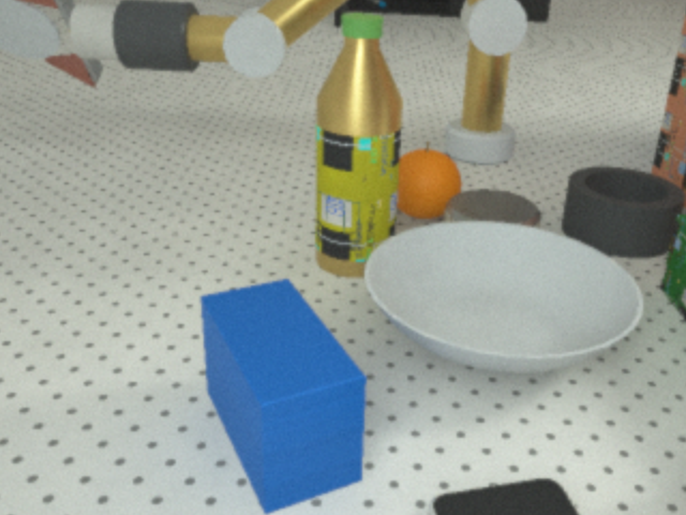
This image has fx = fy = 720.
What's the distance from my viewpoint to the bottle at 356,151? Answer: 529 millimetres
Which has the lower depth value, point 314,370 or point 491,129? Answer: point 314,370
For this photo, is point 526,151 or point 266,99 closer to the camera? Answer: point 526,151
Measure point 269,494 to point 631,509, straight line. Answer: 185 millimetres
Checking: how far is point 269,494 from my camera right now? Answer: 357 millimetres
Please give distance of the bottle at 356,151 from point 526,151. Answer: 410 millimetres
How far is point 631,509 from where the picture was taken? Answer: 364 millimetres
What's the depth of point 352,237 in this frame? Answer: 561 millimetres
